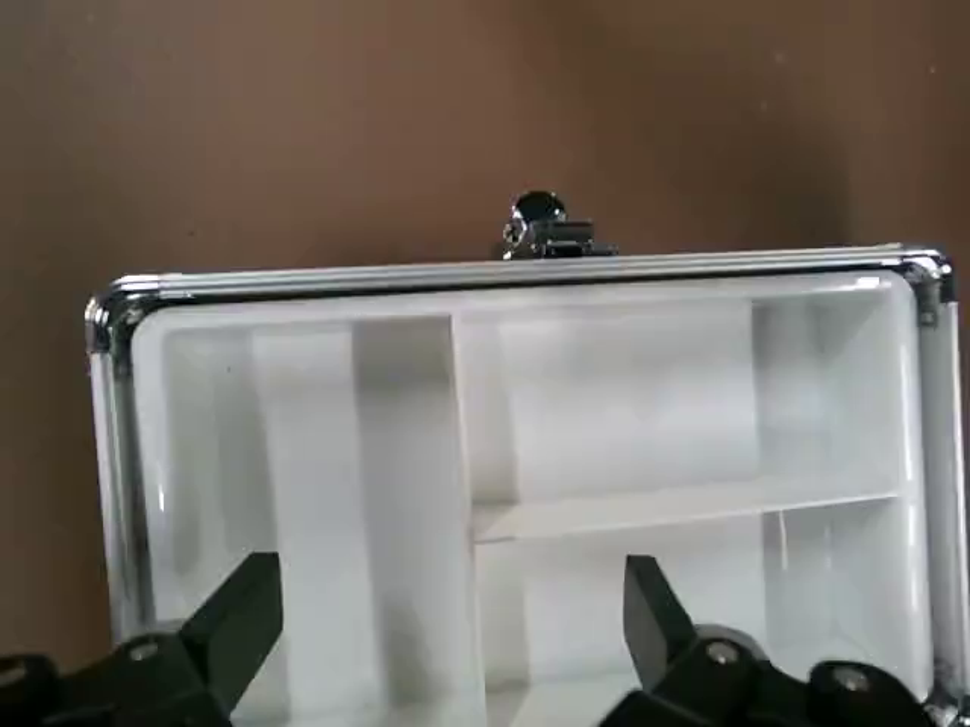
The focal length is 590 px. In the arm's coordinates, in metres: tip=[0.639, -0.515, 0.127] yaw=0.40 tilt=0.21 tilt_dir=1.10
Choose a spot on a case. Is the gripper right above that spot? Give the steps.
Case: at (452, 443)
Where the gripper would land: (444, 520)
Offset right in the image ≈ 0.003 m
Offset up in the image ≈ 0.027 m
Image right, in the arm's axes = (cos(yaw), sin(yaw)) = (cos(0.40), sin(0.40)) = (0.921, 0.389)
Image up, in the arm's axes = (-sin(yaw), cos(yaw)) = (-0.389, 0.921)
Move = offset right × image right + offset up × image up = 0.003 × (0.921, 0.389) + 0.027 × (-0.389, 0.921) = (-0.008, 0.026) m
Target = tip + move = (0.639, -0.515) + (-0.008, 0.026) = (0.631, -0.489) m
Length of the move = √((-0.008)² + 0.026²) = 0.027 m
Lined up (within 0.02 m)? 0.027 ≥ 0.02, so no
